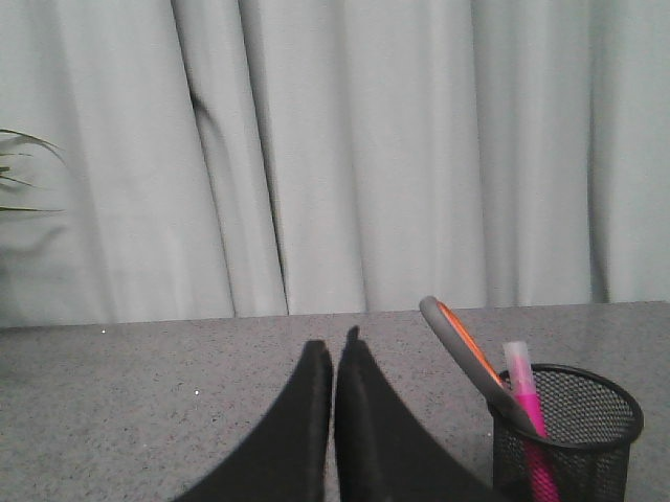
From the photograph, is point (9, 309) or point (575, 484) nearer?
point (575, 484)

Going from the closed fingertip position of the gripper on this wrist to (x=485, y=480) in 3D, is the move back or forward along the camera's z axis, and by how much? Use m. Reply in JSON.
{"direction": "forward", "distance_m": 0.274}

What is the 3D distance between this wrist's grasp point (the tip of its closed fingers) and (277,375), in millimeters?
453

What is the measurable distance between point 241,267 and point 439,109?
32.0 centimetres

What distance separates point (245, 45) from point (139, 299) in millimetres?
361

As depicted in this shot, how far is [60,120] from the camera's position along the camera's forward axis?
633mm

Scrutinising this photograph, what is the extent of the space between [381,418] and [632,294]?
70.3 centimetres

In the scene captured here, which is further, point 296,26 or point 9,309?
point 9,309

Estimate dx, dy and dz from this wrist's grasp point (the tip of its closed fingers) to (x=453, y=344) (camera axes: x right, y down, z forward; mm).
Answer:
(66, 30, 170)

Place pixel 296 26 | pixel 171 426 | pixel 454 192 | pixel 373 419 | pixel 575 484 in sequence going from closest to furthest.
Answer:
pixel 373 419 < pixel 575 484 < pixel 171 426 < pixel 296 26 < pixel 454 192

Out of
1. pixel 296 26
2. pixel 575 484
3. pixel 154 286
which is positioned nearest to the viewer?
pixel 575 484

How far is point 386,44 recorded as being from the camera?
622mm

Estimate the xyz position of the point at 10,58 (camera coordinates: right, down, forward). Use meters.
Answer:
(-0.379, -0.201, 0.607)

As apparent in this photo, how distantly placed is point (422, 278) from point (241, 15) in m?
0.40

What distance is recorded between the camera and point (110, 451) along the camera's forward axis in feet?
1.48

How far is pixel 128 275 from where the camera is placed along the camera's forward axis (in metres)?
0.69

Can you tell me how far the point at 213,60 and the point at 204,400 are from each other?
37.6 cm

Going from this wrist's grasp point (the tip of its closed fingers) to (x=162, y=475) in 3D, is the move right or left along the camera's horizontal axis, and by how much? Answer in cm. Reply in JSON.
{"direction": "left", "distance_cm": 13.8}

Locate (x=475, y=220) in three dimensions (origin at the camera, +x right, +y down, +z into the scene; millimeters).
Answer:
(175, -13, 646)

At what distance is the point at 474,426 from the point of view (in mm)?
452

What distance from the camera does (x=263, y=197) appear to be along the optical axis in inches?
25.29

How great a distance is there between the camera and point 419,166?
0.66 metres

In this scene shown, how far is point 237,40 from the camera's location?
0.59 meters

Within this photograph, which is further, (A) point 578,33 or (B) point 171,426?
(A) point 578,33

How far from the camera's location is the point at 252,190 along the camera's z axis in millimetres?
634

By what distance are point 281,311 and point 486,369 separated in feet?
1.43

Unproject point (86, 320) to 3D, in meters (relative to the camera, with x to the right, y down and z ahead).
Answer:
(-0.338, 0.123, 0.706)
